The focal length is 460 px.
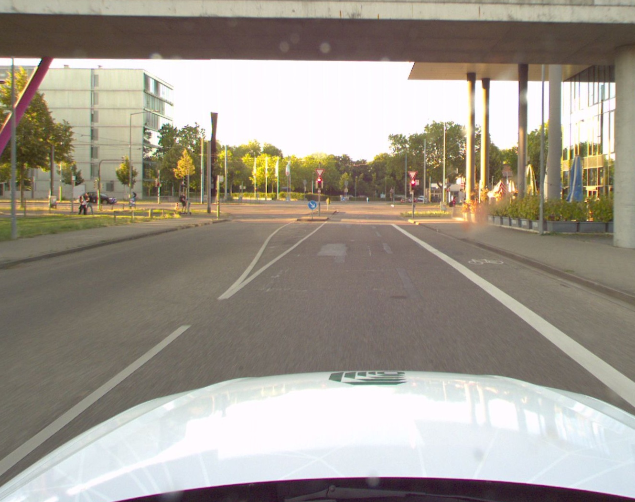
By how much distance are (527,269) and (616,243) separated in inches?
198

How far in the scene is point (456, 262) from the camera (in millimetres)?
10642

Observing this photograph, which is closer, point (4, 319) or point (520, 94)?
point (4, 319)

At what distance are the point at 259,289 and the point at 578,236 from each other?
1315 centimetres

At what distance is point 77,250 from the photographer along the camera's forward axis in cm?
1550

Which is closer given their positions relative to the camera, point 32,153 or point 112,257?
point 112,257

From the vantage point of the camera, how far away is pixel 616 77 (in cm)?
1171

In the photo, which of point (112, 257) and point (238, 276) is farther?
point (112, 257)

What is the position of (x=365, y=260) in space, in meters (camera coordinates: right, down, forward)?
(1.21, 0.20, 11.25)

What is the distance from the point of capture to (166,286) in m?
8.62

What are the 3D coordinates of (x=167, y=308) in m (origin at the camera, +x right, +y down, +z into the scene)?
(-2.09, 0.77, 6.99)

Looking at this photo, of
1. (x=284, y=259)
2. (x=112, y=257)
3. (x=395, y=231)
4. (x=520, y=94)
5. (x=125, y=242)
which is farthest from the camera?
(x=520, y=94)

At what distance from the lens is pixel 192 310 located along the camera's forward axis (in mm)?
6757

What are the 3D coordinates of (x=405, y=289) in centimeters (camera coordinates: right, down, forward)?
(150, 61, 771)

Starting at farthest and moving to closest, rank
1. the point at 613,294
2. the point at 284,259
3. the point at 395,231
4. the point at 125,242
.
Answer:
the point at 395,231
the point at 125,242
the point at 284,259
the point at 613,294

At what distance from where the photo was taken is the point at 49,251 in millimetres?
14432

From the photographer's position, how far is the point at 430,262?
10729 millimetres

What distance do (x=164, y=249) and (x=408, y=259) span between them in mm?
8155

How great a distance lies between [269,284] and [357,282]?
156cm

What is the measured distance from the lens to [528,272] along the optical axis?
8.90 m

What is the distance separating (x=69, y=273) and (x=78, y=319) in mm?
4833

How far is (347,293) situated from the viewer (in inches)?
299

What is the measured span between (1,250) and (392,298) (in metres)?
12.9
